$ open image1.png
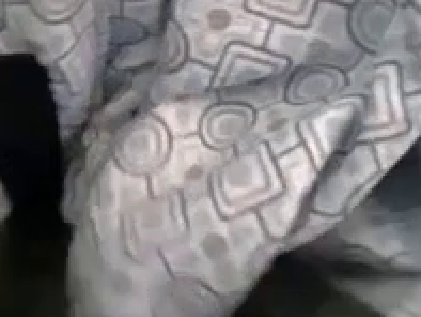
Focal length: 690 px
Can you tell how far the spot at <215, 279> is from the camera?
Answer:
3.1 in
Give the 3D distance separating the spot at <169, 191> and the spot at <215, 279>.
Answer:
0.4 in
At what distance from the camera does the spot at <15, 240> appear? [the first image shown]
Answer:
3.3 in
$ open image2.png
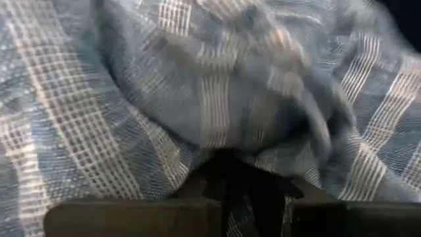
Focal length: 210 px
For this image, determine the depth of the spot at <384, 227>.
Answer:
1.3 in
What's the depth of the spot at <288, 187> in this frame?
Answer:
2.6 in
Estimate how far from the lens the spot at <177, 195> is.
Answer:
2.5 in
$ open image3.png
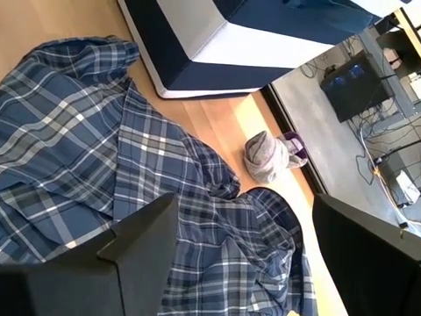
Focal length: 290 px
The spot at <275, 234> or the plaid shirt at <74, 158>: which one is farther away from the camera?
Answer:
the spot at <275, 234>
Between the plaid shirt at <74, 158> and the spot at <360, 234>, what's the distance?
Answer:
8.5 in
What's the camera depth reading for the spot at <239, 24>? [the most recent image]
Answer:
10.3 in
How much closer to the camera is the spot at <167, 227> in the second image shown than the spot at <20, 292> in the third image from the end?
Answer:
1.3 in
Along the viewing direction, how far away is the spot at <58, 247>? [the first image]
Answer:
3.3 in
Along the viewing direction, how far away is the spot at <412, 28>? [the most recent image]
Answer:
88.3 in
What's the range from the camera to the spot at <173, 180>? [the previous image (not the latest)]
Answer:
2.9 in
